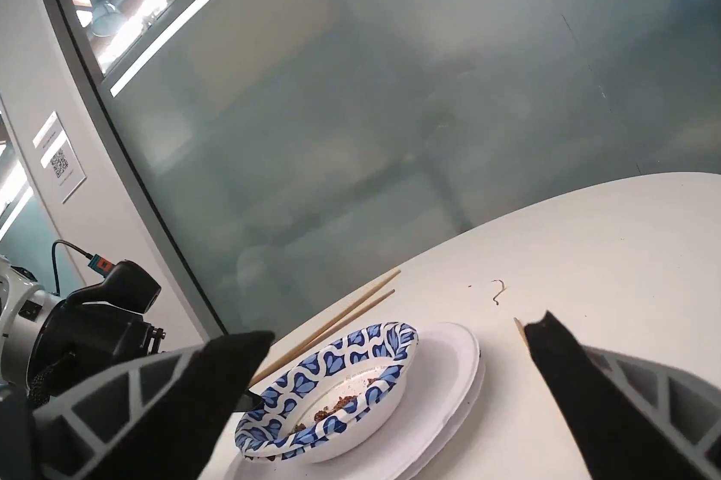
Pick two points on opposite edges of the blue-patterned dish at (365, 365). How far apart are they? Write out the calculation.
True size ≈ 15.6 cm
Opposite edges: (242, 453), (415, 351)
Size in pixels = √((415 − 242)² + (453 − 351)²) = 201 px
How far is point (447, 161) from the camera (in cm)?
105.5
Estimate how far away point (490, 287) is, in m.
0.551
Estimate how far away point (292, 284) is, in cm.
130.3
